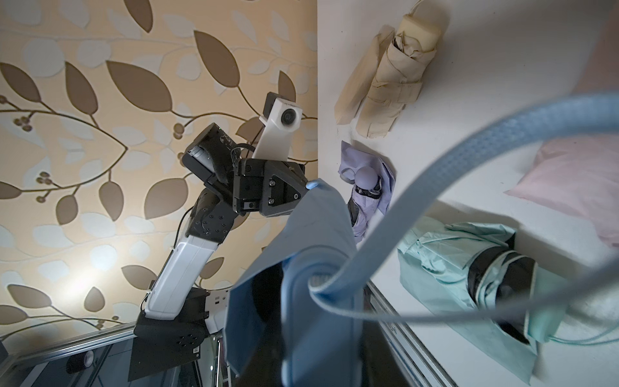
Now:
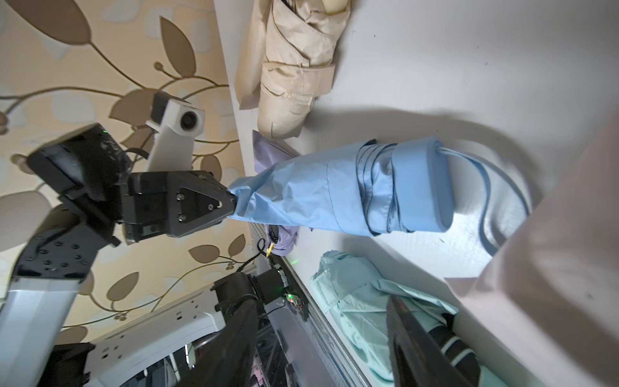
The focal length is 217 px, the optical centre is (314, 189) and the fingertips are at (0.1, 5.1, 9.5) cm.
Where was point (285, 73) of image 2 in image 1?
[388, 87]
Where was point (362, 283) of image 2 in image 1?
[437, 227]
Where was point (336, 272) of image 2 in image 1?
[415, 223]
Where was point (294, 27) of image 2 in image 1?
[401, 60]
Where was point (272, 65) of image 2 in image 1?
[380, 83]
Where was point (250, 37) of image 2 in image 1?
[361, 70]
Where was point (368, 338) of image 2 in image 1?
[445, 253]
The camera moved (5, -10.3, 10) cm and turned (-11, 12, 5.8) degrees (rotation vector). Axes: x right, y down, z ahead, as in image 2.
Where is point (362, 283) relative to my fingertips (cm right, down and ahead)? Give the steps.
Match in image 1: (437, 227)
Lens distortion: small
With the camera's turn undone = (437, 227) rotated by (11, -12, -5.8) degrees = (383, 174)
Shift in y = 174 - 283 = -109 px
Pixels from centre = 174 - 189 = -15 px
Depth = (focal length × move down - pixels from centre × move ahead) / shift = (217 × (-10.3) - (-15) × 10) / (-109) = (-2235.1 - (-150)) / (-109) = -2085.1 / (-109) = 19.1 cm
Right of the camera ≈ 4.3 cm
Down from the camera ≈ 7.7 cm
Offset = (right, down, depth) - fingertips = (4.3, 7.7, 19.1) - (0.1, 5.1, 9.5) = (4.2, 2.6, 9.6) cm
Between the fingers? no
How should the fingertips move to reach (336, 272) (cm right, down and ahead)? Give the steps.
Match in image 1: (415, 223)
Lens distortion: small
With the camera's turn undone = (415, 223) rotated by (11, -12, -5.8) degrees = (364, 173)
Shift in y = 173 - 272 = -99 px
Pixels from centre = 173 - 189 = -16 px
Depth = (focal length × move down - pixels from centre × move ahead) / shift = (217 × (-10.3) - (-16) × 10) / (-99) = (-2235.1 - (-160)) / (-99) = -2075.1 / (-99) = 21.0 cm
Right of the camera ≈ 2.2 cm
Down from the camera ≈ 7.5 cm
Offset = (right, down, depth) - fingertips = (2.2, 7.5, 21.0) - (0.1, 5.1, 9.5) = (2.1, 2.4, 11.5) cm
Between the fingers? no
